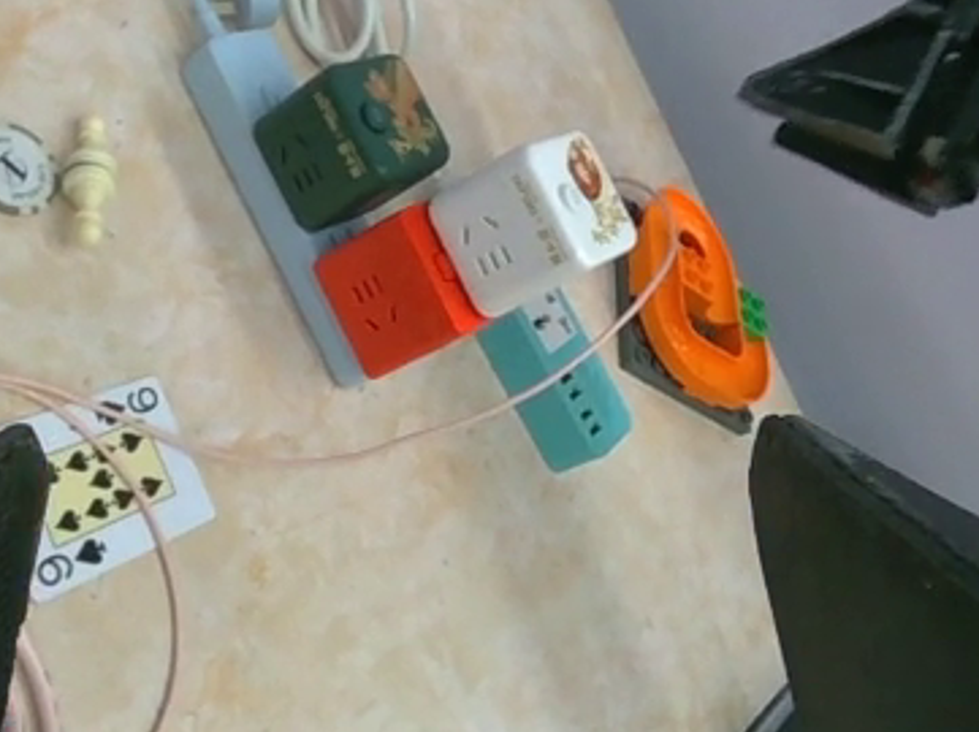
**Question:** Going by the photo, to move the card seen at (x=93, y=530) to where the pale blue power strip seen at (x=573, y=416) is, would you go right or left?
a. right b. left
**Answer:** a

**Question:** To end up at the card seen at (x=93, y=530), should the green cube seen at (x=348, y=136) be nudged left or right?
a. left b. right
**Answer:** a

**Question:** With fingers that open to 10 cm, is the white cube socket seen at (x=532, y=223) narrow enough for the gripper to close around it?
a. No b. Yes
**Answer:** b

